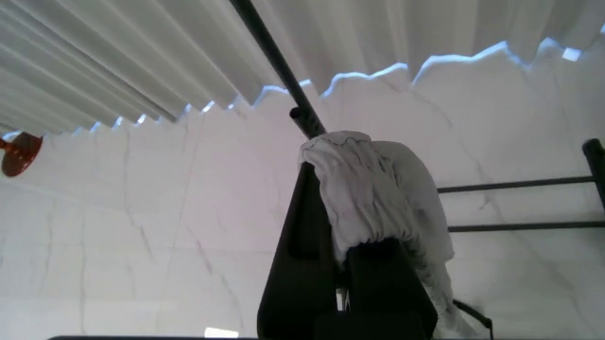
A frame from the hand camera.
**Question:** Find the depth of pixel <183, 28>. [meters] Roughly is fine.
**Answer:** 1.20

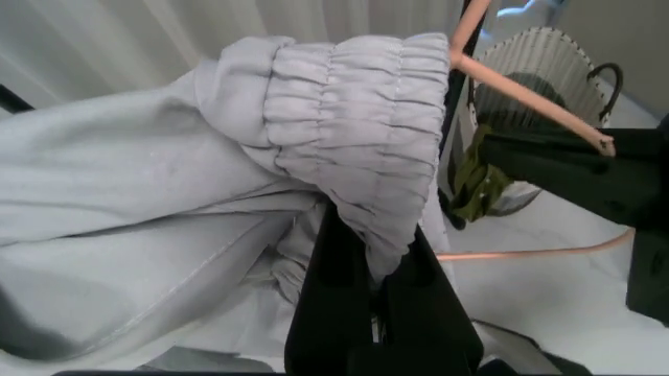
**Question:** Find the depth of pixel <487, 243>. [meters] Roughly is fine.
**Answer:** 1.16

